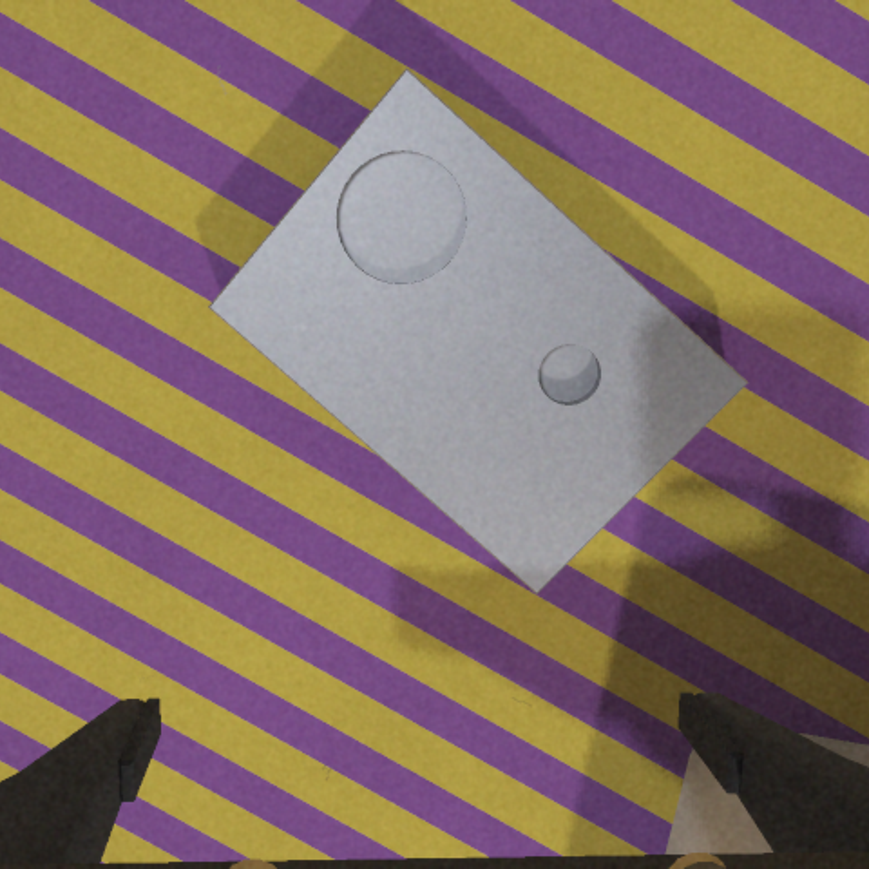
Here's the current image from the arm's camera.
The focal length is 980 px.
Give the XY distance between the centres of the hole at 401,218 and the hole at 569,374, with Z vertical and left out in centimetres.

5.5

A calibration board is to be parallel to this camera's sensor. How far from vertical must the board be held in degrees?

78

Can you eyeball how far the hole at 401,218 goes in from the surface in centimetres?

0.3

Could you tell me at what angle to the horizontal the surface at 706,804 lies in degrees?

90

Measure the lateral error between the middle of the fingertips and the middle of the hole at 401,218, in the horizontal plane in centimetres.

6.4

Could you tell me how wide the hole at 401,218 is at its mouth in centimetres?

3.1

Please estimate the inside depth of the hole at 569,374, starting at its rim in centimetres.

0.5

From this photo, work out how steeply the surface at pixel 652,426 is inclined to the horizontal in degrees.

0

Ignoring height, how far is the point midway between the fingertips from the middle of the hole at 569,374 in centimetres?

4.3

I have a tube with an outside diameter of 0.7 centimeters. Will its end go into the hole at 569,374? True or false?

True.

